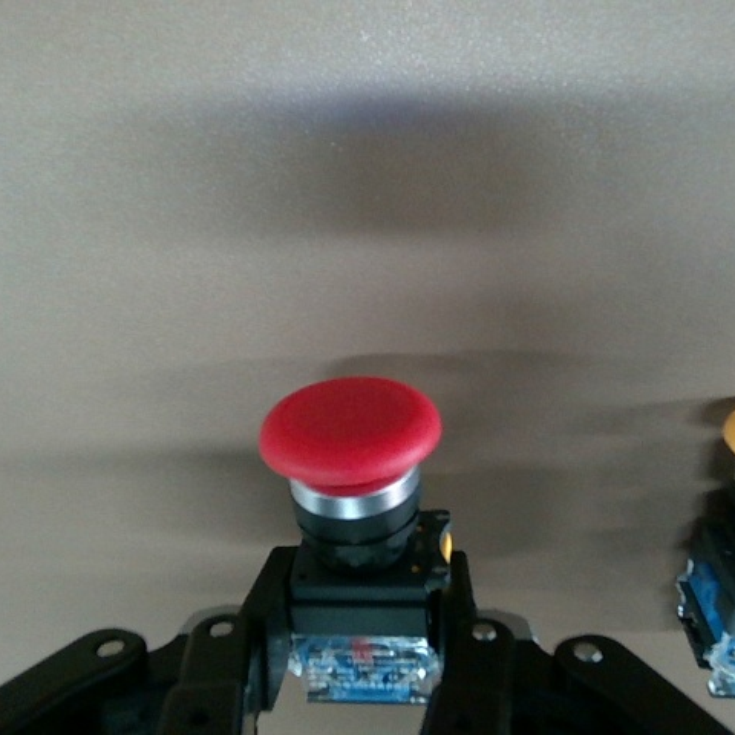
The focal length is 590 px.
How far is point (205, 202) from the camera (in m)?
0.149
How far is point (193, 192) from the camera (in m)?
0.148
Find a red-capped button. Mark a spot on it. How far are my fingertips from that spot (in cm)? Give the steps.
Where the fingertips would meet: at (372, 585), depth ≈ 16.4 cm
Red-capped button: at (343, 435), depth ≈ 12.6 cm
Ahead = object depth − fingertip depth = 12.6 − 16.4 = -3.8 cm
Right of the fingertips ≈ -0.3 cm
Down from the fingertips ≈ -4.6 cm
Distance = √(ahead² + right² + down²) = √((-3.8)² + (-0.3)² + (-4.6)²) = 6.0 cm
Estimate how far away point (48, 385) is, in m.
0.171
